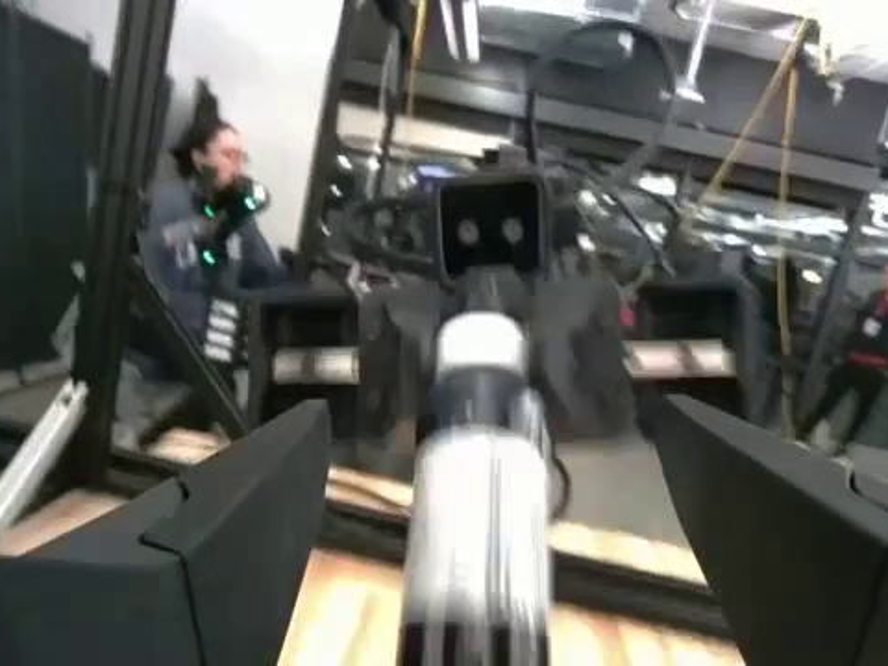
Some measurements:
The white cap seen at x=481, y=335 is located 1.9 inches from the end effector's fingertips.
